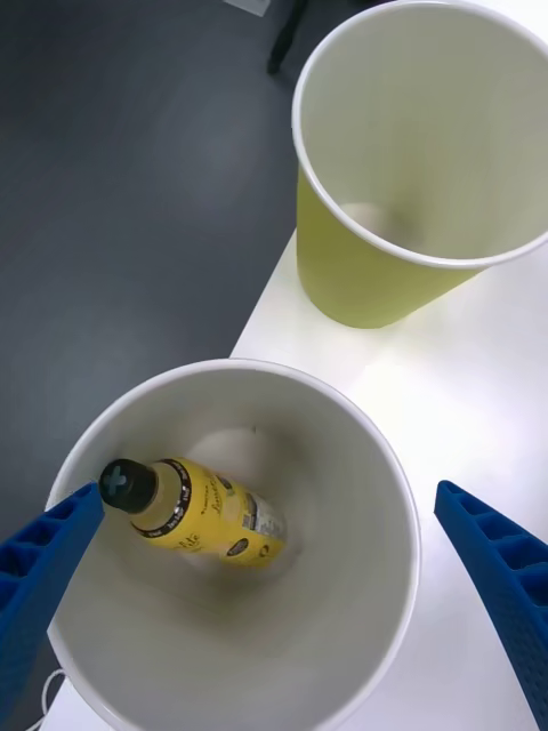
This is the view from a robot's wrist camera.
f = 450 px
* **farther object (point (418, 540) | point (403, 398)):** point (403, 398)
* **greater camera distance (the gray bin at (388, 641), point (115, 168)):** point (115, 168)
